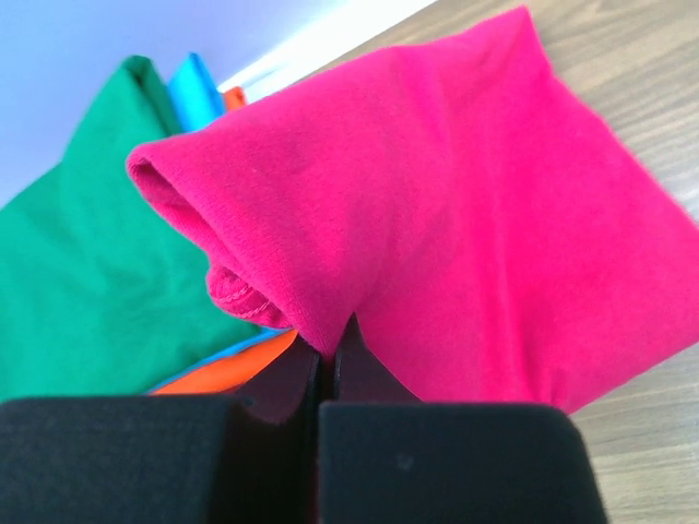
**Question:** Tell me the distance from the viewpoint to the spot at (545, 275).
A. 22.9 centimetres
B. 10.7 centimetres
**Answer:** A

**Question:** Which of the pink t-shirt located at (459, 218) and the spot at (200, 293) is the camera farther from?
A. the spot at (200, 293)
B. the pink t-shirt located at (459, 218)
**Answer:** A

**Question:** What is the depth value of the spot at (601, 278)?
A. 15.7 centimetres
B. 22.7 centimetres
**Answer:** B

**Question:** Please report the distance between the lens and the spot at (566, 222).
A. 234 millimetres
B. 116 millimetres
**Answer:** A

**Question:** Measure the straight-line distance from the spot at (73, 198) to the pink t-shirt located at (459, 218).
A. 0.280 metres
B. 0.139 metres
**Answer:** A

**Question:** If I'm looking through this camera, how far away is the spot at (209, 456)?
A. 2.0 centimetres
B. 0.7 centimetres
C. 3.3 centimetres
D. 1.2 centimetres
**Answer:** C

